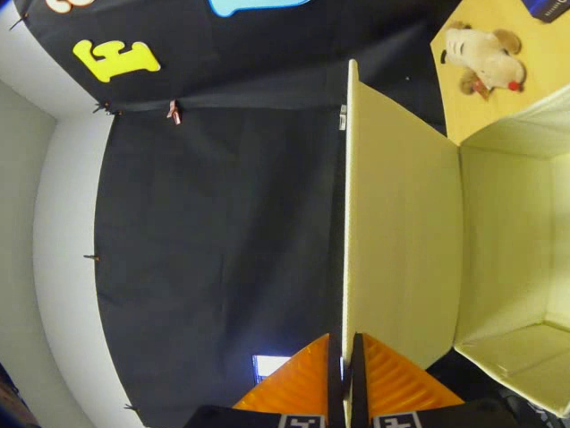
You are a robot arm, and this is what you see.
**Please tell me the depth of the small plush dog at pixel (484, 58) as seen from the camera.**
13.6 inches

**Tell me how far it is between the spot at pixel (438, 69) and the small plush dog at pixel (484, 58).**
13.5 inches

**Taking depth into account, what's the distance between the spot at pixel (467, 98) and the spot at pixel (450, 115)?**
3.6 inches

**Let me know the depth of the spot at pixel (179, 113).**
45.5 inches

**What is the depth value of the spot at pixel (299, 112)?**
42.8 inches

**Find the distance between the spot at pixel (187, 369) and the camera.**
39.8 inches

